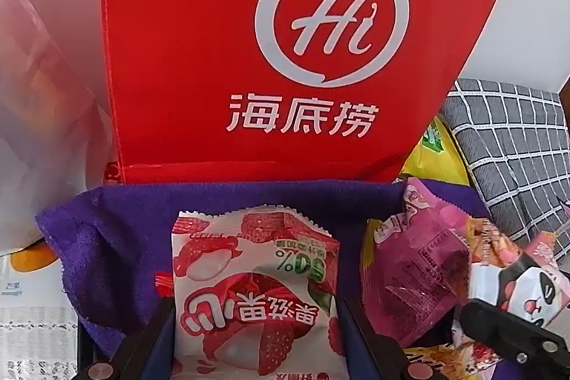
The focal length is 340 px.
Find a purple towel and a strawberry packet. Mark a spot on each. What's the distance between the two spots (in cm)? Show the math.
Purple towel: pixel (109, 236), depth: about 19.3 cm
Strawberry packet: pixel (254, 274), depth: about 10.9 cm
Difference across the image: about 8.9 cm
Depth difference = 19.3 - 10.9 = 8.4 cm
Distance = sqrt(difference across the image^2 + depth difference^2) = sqrt(8.9^2 + 8.4^2) = 12.2 cm
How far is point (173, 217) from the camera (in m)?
0.219
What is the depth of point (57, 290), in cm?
19.1
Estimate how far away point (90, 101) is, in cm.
20.9
